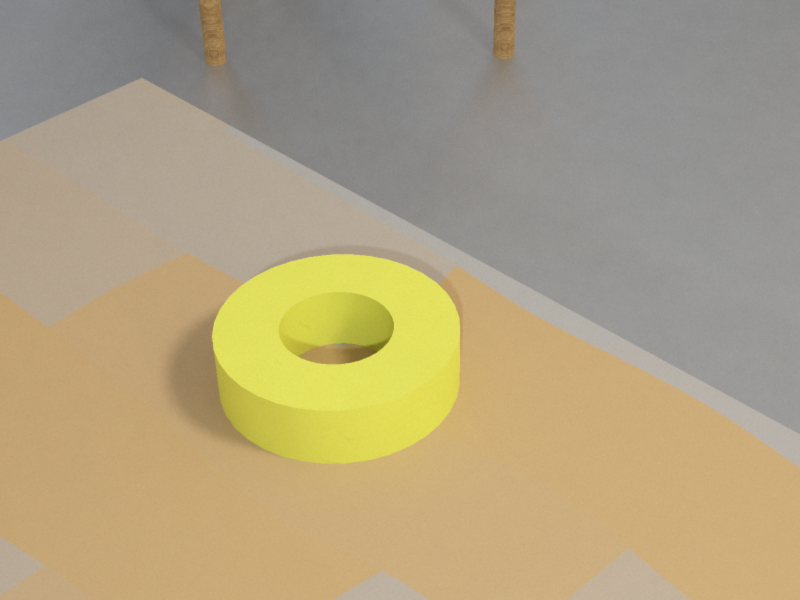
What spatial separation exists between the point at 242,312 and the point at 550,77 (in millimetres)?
1449

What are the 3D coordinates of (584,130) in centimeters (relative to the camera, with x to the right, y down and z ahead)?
(22.3, -20.5, 168.7)

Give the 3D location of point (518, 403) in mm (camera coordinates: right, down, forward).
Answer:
(33, 29, 388)

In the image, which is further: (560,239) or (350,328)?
(560,239)

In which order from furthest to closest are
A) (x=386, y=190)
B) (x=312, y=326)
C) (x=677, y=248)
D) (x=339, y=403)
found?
(x=386, y=190) → (x=677, y=248) → (x=312, y=326) → (x=339, y=403)

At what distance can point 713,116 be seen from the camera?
1.707m

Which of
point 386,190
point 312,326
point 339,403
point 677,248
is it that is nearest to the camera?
point 339,403

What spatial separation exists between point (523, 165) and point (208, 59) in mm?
472

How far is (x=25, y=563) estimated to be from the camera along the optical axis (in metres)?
0.345

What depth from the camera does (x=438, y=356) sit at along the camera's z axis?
375mm

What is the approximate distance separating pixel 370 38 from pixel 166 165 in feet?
4.693

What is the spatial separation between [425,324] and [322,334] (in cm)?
3.6

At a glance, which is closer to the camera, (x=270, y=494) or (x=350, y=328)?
(x=270, y=494)

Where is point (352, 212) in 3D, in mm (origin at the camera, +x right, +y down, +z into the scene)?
(-16, -29, 464)

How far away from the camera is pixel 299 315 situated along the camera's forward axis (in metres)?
0.398

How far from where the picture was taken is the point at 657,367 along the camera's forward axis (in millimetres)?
399

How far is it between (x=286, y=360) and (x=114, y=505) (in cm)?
5.9

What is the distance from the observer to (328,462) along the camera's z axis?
0.371m

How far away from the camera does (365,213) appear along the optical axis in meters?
0.464

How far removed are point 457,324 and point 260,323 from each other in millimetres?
55

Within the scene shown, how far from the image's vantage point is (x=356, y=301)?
40.0 cm

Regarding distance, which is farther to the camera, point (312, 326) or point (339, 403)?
point (312, 326)

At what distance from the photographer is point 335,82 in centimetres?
179.2
